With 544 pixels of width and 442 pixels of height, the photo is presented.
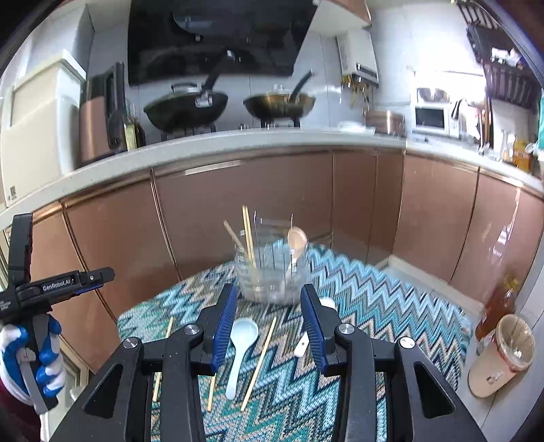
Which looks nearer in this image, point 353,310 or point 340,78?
point 353,310

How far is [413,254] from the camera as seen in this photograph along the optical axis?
1026 mm

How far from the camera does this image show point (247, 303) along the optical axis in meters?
0.423

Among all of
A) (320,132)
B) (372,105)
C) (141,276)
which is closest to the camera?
(141,276)

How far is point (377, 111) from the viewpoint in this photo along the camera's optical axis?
1196 mm

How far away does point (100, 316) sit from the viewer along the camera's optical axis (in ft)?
1.433

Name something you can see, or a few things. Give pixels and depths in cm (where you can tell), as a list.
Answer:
- clear holder (272, 275)
- white spoon (303, 345): 30.8 cm
- wooden spoon (296, 242): 38.7 cm
- pale blue spoon (239, 350): 30.7 cm

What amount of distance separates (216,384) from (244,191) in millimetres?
457

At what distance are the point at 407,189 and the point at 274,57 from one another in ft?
3.378

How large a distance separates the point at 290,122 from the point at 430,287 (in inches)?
46.92

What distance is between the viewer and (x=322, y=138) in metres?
0.604

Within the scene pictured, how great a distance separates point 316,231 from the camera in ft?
2.442

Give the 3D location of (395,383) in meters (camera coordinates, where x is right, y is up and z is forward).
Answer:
(0.048, -0.055, 0.053)

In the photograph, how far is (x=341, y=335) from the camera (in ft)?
0.245

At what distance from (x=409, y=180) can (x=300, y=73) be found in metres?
0.942

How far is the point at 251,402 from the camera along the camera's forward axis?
0.739 feet

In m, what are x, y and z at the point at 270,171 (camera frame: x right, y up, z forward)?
(0.006, 0.182, 0.568)

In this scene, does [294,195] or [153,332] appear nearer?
[153,332]
